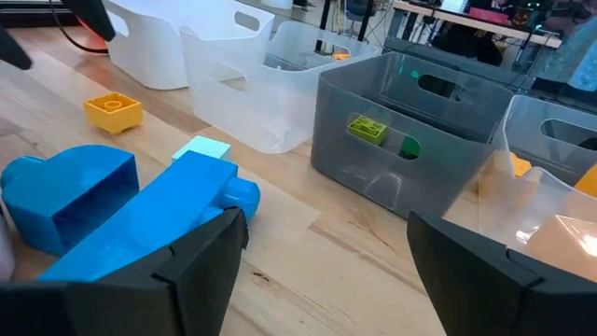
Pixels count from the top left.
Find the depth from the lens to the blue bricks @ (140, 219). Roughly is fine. It's 16 cm away.
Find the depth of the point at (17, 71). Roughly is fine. It's 33 cm away.
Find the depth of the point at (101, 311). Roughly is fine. It's 4 cm away.
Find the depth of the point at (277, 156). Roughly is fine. It's 29 cm away.
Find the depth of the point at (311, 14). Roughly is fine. It's 474 cm away.
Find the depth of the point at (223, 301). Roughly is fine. It's 9 cm away.
